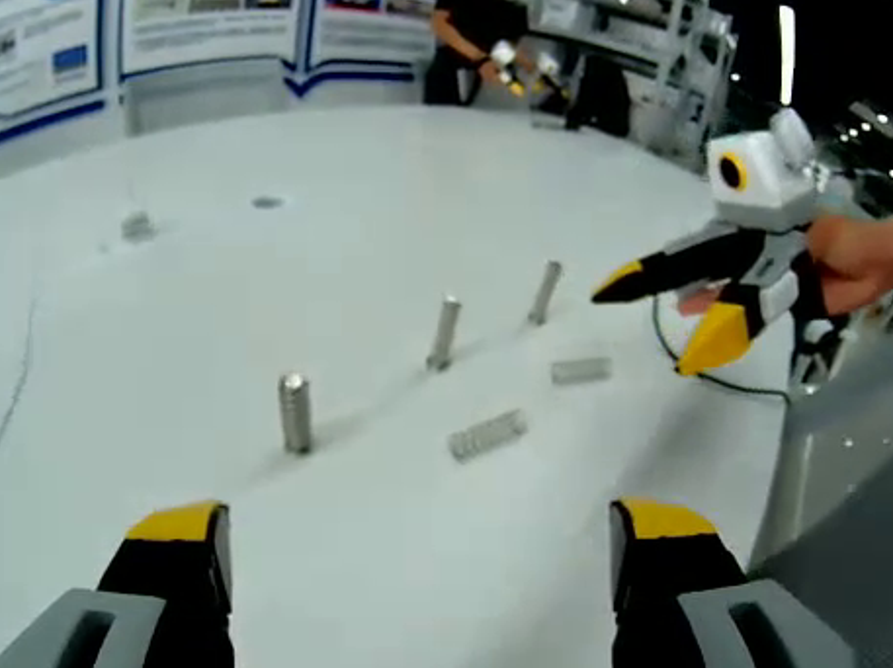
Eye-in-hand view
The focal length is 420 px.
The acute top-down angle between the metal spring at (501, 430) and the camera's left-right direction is 29 deg.
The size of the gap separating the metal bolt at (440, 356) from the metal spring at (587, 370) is 7.8 centimeters.
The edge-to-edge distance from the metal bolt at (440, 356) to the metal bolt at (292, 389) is 10.3 centimeters.
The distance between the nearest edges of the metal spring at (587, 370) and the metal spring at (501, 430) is 5.4 centimeters.
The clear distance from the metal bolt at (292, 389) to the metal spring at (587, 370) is 17.9 centimeters.
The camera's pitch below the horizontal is 39 deg.
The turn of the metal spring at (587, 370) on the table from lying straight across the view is 14 deg.
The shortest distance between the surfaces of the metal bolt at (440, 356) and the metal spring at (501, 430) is 5.6 centimeters.
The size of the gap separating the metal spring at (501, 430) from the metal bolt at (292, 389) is 8.2 centimeters.
